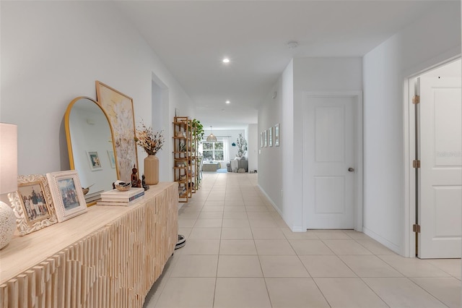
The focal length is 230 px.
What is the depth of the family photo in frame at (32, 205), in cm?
113.0
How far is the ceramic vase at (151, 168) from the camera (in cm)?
254.9
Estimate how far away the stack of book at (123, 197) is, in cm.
164.5
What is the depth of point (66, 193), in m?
1.317
